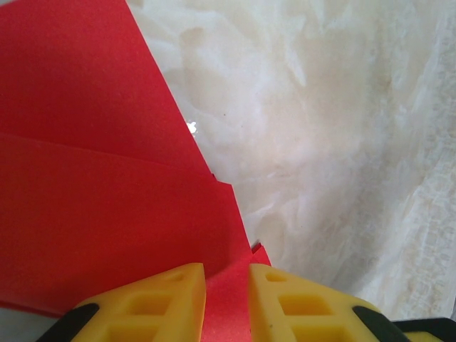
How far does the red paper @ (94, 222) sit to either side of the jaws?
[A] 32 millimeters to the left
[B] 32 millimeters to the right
A
